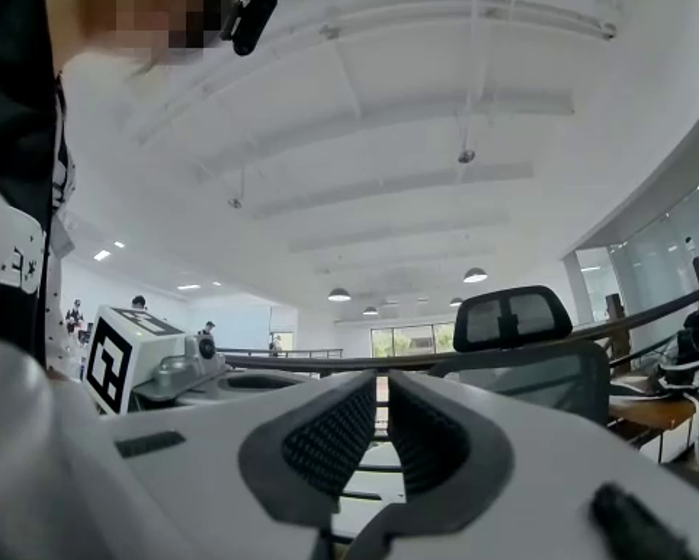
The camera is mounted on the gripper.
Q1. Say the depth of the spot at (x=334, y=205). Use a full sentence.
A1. Along the camera's viewing axis, the spot at (x=334, y=205) is 163.7 in out.

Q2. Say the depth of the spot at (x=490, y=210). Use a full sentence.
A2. Along the camera's viewing axis, the spot at (x=490, y=210) is 155.5 in out.

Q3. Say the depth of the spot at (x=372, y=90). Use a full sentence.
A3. Along the camera's viewing axis, the spot at (x=372, y=90) is 77.9 in out.

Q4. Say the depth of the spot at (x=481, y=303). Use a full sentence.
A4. Along the camera's viewing axis, the spot at (x=481, y=303) is 24.2 in out.

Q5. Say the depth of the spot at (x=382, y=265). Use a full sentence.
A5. Along the camera's viewing axis, the spot at (x=382, y=265) is 244.4 in out.

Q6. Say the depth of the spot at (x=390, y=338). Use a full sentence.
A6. Along the camera's viewing axis, the spot at (x=390, y=338) is 271.5 in out.

